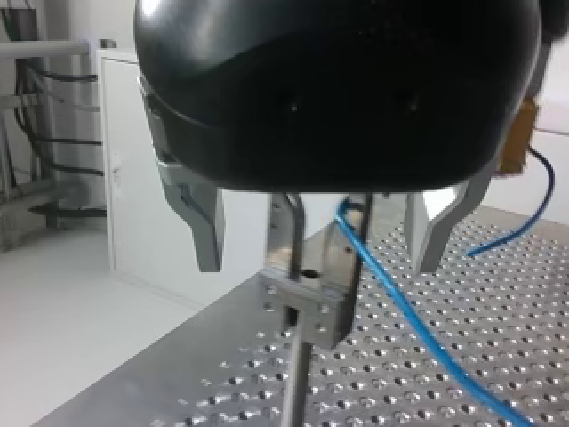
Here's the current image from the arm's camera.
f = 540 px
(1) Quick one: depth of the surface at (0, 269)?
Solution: Roughly 1766 millimeters.
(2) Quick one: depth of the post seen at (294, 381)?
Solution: Roughly 192 millimeters.
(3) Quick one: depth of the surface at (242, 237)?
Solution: Roughly 1456 millimeters.
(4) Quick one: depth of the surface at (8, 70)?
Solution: Roughly 1824 millimeters.
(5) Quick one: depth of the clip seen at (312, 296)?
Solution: Roughly 169 millimeters.
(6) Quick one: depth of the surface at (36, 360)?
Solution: Roughly 1374 millimeters.
